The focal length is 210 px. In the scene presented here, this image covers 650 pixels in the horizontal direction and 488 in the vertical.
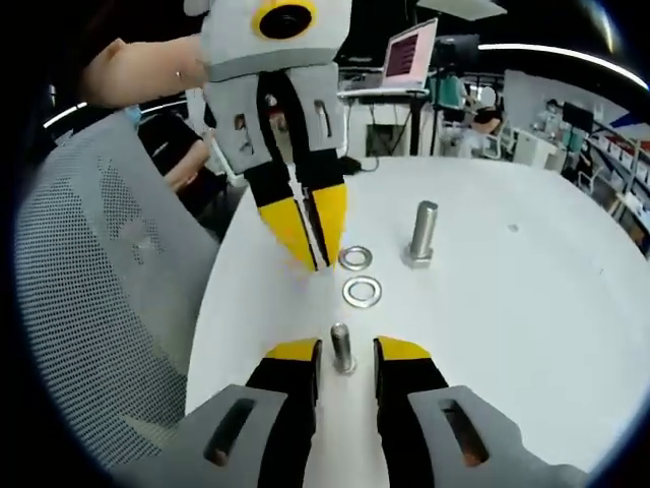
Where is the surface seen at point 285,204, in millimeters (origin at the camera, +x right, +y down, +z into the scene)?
(-29, -20, 111)

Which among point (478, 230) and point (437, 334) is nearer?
point (437, 334)

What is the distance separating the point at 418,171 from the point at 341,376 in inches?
16.55

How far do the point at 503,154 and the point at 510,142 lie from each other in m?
0.25

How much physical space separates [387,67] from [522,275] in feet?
2.65

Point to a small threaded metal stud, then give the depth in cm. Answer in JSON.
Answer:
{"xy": [342, 348], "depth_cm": 11.2}

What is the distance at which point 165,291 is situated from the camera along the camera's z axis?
174 millimetres

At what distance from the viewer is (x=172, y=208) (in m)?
0.20

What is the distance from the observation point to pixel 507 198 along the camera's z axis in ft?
1.09

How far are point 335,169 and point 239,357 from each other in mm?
162

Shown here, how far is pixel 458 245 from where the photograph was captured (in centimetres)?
23.5

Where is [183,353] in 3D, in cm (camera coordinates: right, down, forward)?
(-16.5, 11.6, 15.6)

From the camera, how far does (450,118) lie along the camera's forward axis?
1.99 m

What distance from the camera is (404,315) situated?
17.1 cm

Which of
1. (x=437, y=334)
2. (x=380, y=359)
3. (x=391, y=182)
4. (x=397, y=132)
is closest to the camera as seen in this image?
(x=380, y=359)

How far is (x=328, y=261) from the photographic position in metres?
0.13

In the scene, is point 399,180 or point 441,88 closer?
point 399,180

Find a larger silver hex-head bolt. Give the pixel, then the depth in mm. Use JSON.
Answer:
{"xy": [419, 235], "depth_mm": 195}

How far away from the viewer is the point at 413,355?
0.270 ft

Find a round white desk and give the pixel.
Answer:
(528, 305)
